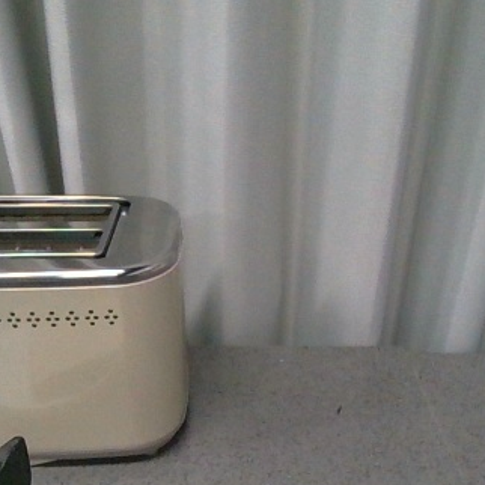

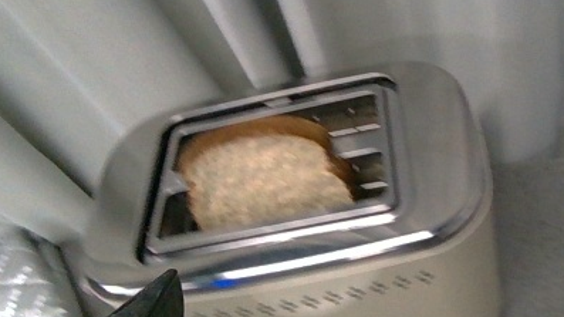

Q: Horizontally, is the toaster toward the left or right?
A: right
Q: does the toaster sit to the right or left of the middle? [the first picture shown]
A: left
